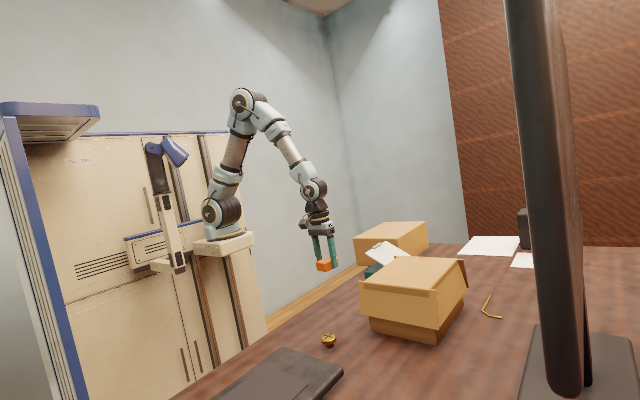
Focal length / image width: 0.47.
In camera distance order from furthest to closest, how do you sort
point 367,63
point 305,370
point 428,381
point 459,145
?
point 367,63 > point 459,145 > point 305,370 > point 428,381

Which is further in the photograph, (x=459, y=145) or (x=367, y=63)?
(x=367, y=63)

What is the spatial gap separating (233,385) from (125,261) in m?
0.64

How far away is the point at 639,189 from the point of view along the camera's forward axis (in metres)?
1.88

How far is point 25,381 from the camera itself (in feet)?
5.26

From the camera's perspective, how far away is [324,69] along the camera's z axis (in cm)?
368.0

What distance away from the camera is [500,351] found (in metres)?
0.67

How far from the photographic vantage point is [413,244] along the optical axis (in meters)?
1.34

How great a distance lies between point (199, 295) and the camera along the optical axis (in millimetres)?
1233

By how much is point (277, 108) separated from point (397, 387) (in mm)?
2821

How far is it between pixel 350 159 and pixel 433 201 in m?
1.12

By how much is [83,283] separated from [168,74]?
5.890ft

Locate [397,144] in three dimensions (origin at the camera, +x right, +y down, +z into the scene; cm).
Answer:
(85.4, -61.1, 342.5)

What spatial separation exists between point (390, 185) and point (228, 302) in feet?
8.54

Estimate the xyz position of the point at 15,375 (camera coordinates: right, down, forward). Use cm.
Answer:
(-154.5, 89.0, 157.7)

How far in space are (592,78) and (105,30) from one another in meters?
3.08

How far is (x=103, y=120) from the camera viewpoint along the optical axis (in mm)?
1946

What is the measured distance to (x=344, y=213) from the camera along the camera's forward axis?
3.78 m

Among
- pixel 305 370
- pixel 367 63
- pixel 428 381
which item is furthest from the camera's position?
pixel 367 63

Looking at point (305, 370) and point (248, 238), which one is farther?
point (248, 238)

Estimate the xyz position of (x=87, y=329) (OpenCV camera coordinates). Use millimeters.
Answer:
(-726, 405, 972)

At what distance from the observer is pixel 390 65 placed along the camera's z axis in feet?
10.86

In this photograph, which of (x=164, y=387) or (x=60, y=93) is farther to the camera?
(x=60, y=93)
